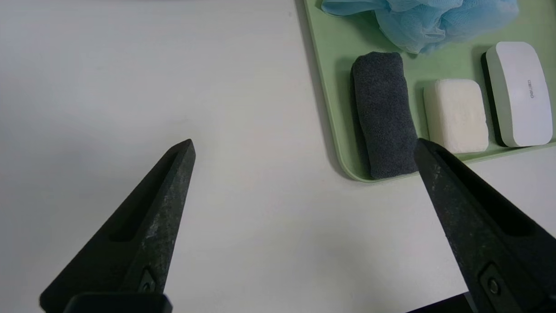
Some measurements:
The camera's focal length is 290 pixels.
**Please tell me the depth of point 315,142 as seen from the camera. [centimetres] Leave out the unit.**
31.2

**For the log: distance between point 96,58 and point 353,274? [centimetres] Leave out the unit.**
33.1

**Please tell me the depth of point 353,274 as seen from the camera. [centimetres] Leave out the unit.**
30.1

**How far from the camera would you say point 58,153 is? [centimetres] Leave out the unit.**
26.1

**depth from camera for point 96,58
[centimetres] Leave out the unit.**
27.8

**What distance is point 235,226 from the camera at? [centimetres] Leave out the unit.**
28.4

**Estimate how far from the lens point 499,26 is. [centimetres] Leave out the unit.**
26.6

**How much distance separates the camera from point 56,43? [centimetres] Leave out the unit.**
27.3

